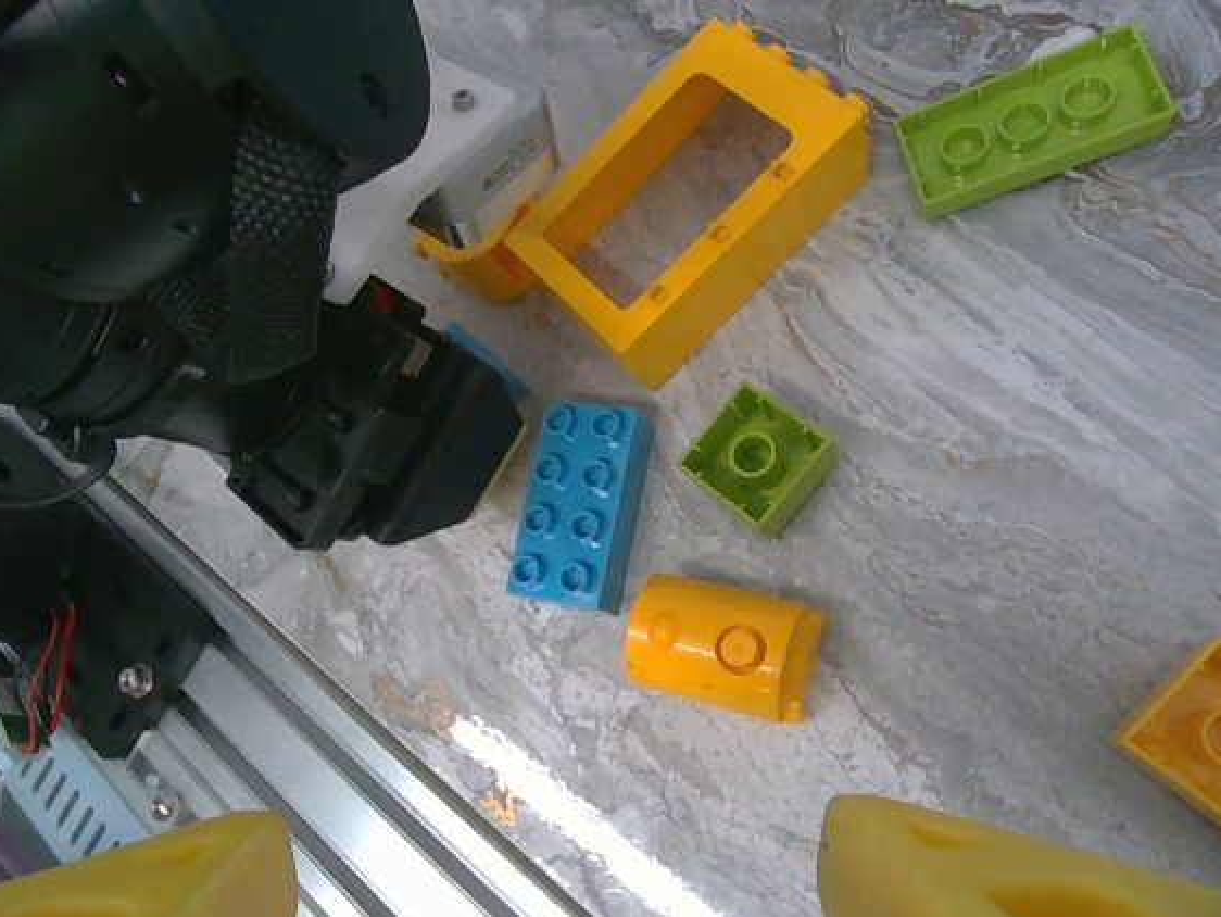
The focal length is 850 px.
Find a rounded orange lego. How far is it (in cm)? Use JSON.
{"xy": [720, 644], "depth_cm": 22.3}
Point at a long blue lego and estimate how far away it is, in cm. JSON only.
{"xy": [583, 503], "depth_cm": 26.0}
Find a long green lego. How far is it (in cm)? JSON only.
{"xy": [1035, 120], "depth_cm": 24.2}
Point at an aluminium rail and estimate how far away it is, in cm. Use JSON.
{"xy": [500, 870], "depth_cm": 26.6}
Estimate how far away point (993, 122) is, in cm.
24.5
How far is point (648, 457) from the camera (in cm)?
27.3
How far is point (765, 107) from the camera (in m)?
0.251
